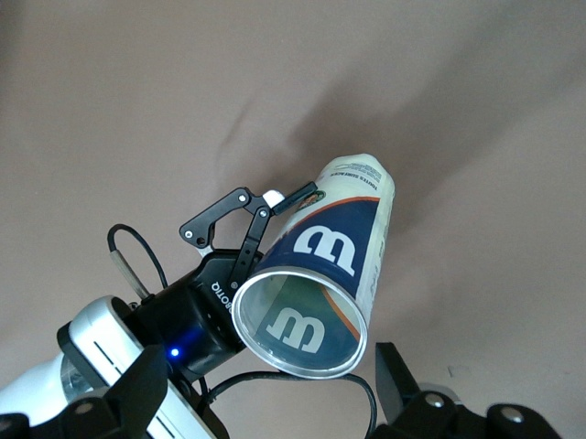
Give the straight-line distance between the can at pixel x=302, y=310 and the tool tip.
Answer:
approx. 79 millimeters
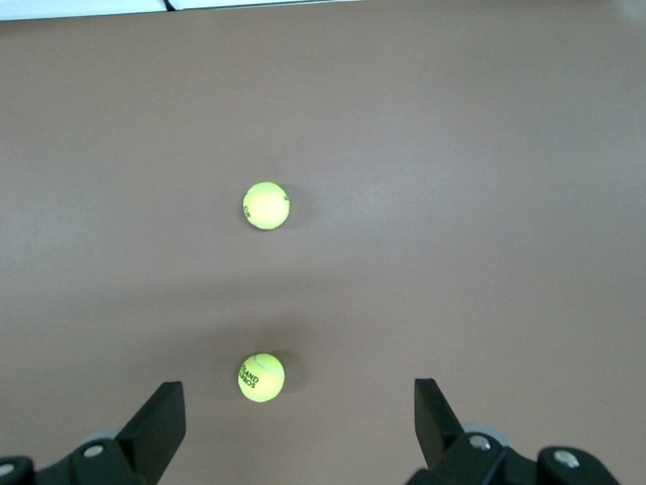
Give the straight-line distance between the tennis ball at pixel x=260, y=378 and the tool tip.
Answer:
approx. 415 millimeters
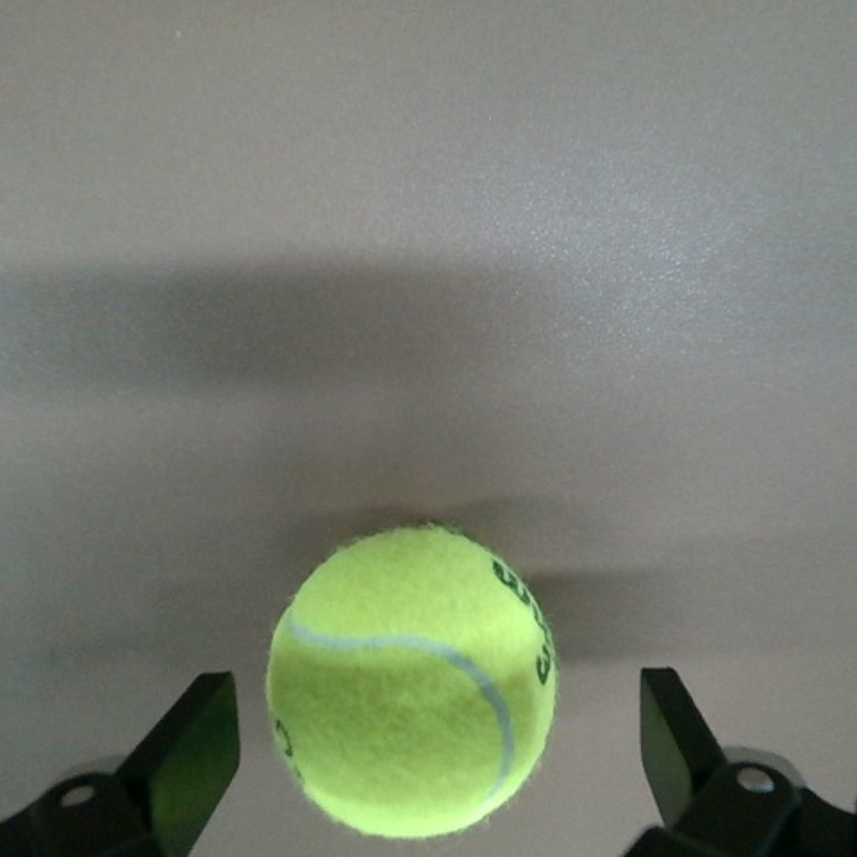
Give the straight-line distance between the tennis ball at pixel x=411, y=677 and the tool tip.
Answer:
approx. 28 millimeters
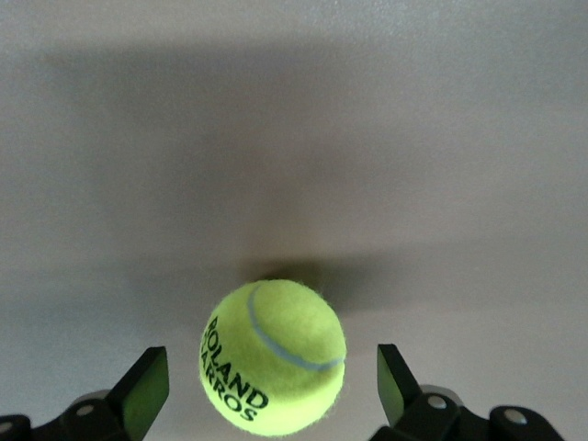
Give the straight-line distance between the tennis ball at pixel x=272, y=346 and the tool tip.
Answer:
approx. 26 millimeters
